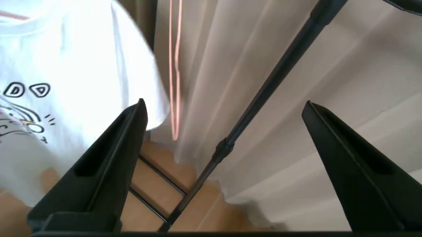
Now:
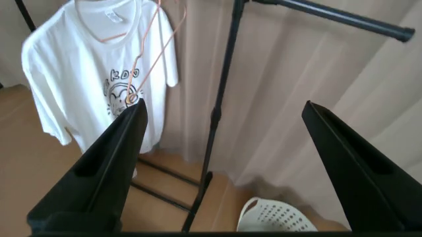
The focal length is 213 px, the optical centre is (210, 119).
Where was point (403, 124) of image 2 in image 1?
out of view
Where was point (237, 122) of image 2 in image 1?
[247, 143]
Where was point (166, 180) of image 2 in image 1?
[150, 176]
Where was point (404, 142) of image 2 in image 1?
out of view
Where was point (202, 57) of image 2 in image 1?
[226, 55]
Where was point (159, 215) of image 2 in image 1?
[131, 216]
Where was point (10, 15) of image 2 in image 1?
out of view
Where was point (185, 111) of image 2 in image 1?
[188, 111]
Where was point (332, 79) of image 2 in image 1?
[404, 142]
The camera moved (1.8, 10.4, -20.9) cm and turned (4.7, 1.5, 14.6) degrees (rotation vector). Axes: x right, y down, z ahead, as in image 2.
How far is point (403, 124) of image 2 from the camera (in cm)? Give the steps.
In image 1: out of view, so can't triangulate
Depth by eye ~ 67.7 cm
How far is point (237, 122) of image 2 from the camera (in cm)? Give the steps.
In image 1: (247, 143)
Lens distortion: small
Without the rotation = (247, 143) rotated by (-4.7, -1.5, -14.6) degrees = (249, 151)
Parallax in y = 151 - 122 = 29 px
Pixels from centre = 151 - 119 = 32 px
Depth = (focal length * move down - pixels from centre * move ahead) / parallax = (213 * 10.4 - 32 * (-20.9)) / 29 = (2215.2 - (-668.8)) / 29 = 2884 / 29 = 99.4 cm
